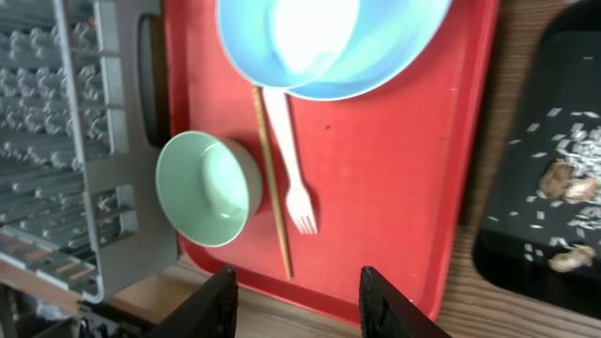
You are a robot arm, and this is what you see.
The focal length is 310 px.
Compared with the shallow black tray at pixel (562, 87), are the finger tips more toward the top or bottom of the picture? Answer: The finger tips are nearer the bottom of the picture than the shallow black tray at pixel (562, 87).
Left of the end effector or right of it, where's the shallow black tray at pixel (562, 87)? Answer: Easy: right.
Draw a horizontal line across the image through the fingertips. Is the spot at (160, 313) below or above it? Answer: The spot at (160, 313) appears below the fingertips in the image.
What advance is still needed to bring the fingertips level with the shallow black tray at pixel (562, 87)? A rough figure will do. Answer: I'd say 14 cm.
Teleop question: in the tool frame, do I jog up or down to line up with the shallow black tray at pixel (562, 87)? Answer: Move up.
